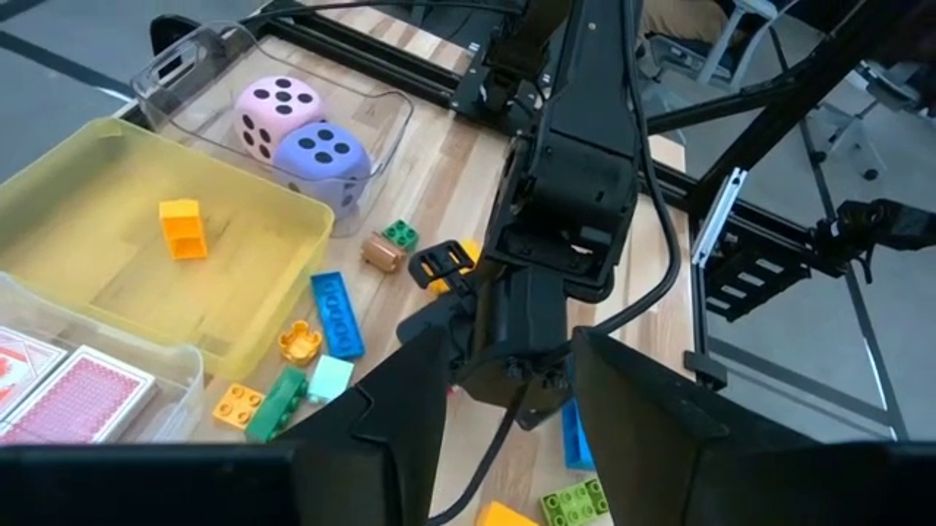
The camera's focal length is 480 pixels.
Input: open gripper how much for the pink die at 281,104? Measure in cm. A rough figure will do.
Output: 10 cm
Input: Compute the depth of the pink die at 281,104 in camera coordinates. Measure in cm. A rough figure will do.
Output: 52 cm
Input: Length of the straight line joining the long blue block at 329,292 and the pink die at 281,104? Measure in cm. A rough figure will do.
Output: 22 cm
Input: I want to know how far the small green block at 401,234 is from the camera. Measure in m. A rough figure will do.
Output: 0.55 m
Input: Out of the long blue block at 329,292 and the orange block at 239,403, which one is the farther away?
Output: the long blue block
